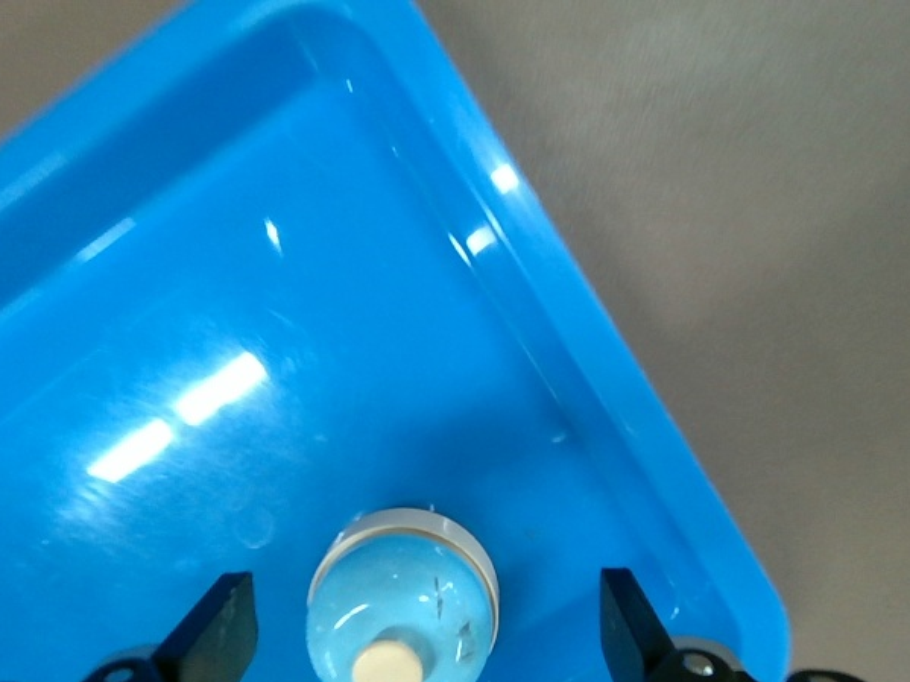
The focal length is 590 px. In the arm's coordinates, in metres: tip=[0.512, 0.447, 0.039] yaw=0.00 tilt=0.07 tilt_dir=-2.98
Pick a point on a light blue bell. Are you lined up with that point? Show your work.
Light blue bell: at (401, 626)
Going straight down, the gripper lands at: (434, 550)
Error right in the picture ≈ -0.008 m
Error up in the picture ≈ -0.016 m
Picture right, in the arm's axes = (cos(yaw), sin(yaw)) = (cos(0.00), sin(0.00)) = (1.000, 0.000)
Picture up, in the arm's axes = (-sin(yaw), cos(yaw)) = (0.000, 1.000)
Move = error right · picture right + error up · picture up = -0.008 · (1.000, 0.000) + (-0.016) · (0.000, 1.000) = (-0.008, -0.016) m
Goal = tip + move = (0.512, 0.447) + (-0.008, -0.016) = (0.504, 0.431) m
Length of the move = √((-0.008)² + (-0.016)²) = 0.018 m
Lined up (within 0.02 m)? 0.018 < 0.02, so yes
